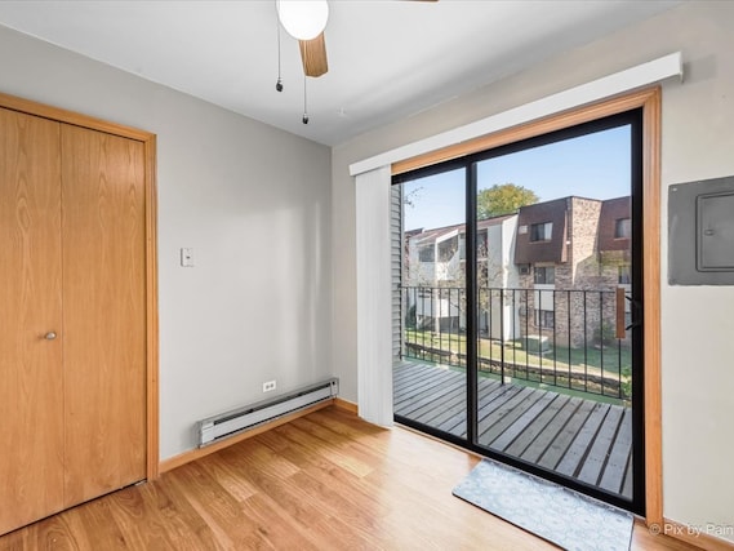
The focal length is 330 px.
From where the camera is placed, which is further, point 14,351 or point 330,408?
point 330,408

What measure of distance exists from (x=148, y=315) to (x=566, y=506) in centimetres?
266

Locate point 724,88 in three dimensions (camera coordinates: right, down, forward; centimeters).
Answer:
(155, -81, 149)

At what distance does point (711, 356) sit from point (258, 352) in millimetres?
2675

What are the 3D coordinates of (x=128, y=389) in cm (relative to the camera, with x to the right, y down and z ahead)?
(-147, 70, 198)

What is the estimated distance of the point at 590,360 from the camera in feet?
7.12

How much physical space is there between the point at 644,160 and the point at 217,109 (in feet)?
8.76

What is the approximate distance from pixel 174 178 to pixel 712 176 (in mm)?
2914

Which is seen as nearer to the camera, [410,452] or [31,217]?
[31,217]

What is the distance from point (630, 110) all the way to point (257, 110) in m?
2.36

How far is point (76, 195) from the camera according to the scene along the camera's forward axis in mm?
1786

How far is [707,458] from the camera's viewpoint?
152 cm

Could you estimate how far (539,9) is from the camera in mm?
1599

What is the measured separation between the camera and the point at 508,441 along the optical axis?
7.70 feet

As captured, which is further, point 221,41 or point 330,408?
point 330,408

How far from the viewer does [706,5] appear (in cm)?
152

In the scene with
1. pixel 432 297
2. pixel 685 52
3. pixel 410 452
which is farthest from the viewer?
pixel 432 297

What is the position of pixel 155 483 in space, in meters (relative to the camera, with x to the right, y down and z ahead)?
(-1.31, 1.29, 1.99)

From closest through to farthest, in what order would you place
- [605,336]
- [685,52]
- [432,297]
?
[685,52]
[605,336]
[432,297]

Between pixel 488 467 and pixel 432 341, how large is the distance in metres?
1.27

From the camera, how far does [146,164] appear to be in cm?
205

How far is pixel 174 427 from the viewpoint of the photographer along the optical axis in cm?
216

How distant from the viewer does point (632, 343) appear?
1770 millimetres
